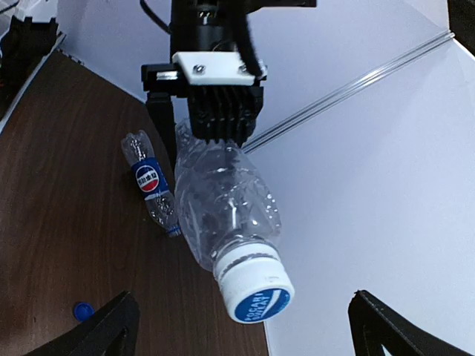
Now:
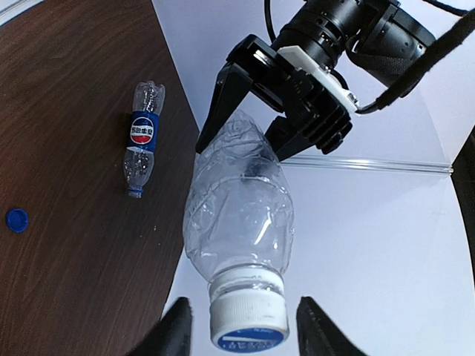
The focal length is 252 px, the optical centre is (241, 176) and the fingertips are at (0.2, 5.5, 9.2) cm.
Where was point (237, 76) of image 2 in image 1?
[154, 104]
